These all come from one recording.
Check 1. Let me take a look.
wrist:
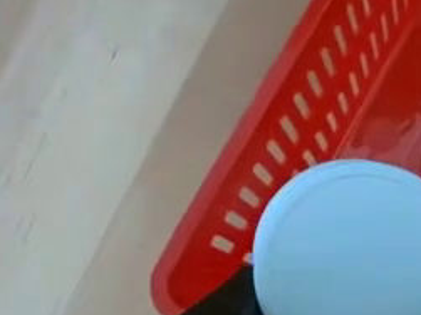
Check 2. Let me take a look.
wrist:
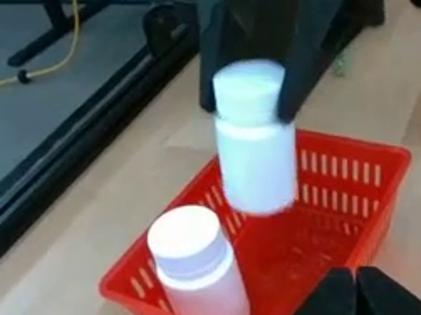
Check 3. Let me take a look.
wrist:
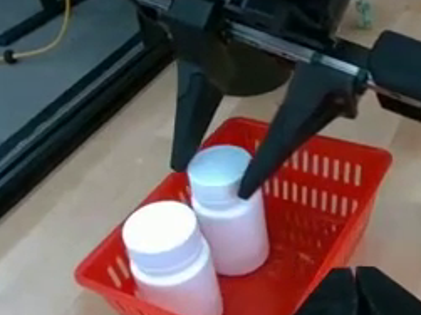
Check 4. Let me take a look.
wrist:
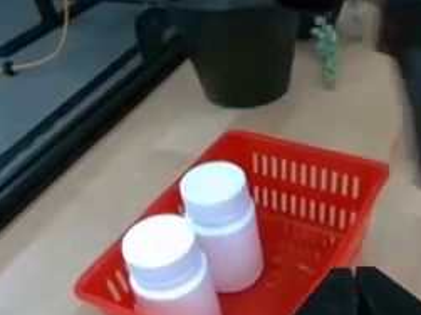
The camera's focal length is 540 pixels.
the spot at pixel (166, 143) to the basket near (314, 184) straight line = 164 mm
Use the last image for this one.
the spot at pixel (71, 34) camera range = 2888 mm
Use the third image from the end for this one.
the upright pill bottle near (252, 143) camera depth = 257 mm
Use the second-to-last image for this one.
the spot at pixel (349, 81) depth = 250 mm
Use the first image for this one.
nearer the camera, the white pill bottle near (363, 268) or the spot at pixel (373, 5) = The white pill bottle near (363, 268)
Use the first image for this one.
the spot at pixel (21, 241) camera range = 194 mm
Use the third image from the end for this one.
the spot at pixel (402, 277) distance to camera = 299 mm
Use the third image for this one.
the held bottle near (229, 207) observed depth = 288 mm
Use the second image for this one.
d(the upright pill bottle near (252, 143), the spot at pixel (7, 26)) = 3291 mm
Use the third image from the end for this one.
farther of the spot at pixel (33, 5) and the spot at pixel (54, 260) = The spot at pixel (33, 5)
